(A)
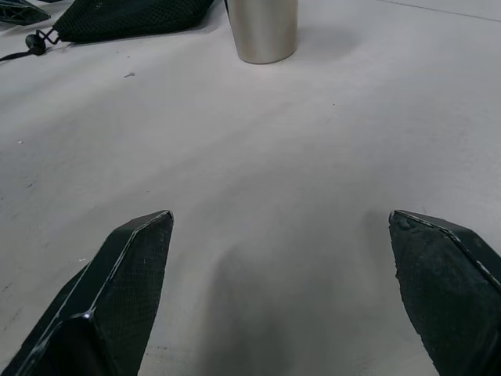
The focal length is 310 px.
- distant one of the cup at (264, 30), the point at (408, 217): The cup at (264, 30)
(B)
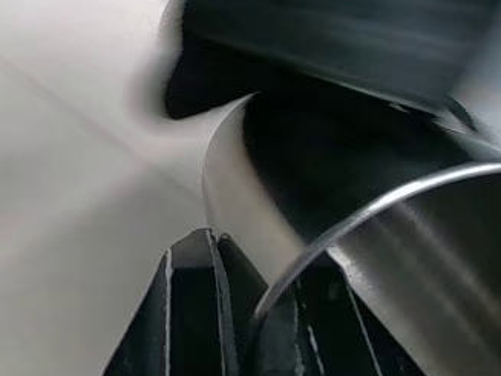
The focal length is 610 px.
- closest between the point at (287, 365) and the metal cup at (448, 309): The point at (287, 365)
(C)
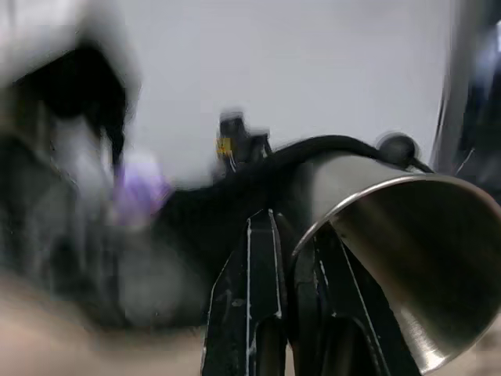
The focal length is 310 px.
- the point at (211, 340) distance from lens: 0.06 m
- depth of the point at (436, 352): 0.09 m
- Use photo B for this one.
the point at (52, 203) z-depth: 0.20 m
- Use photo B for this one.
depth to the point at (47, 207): 0.20 m
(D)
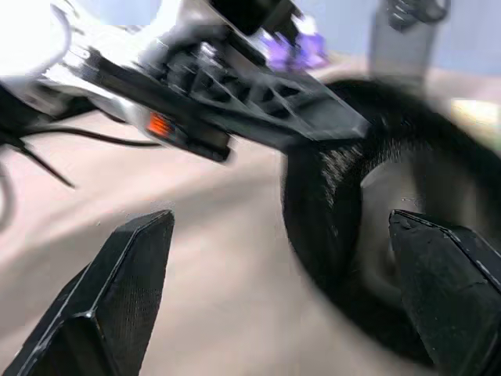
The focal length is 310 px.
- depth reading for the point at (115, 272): 0.06 m
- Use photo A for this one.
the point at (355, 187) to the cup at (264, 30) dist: 0.13 m
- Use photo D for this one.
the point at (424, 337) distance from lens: 0.07 m
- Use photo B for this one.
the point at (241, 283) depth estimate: 0.07 m
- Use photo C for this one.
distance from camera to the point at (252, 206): 0.10 m
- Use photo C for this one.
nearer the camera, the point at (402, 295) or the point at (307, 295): The point at (307, 295)
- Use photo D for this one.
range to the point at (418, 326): 0.08 m
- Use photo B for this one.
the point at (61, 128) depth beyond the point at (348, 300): 0.17 m
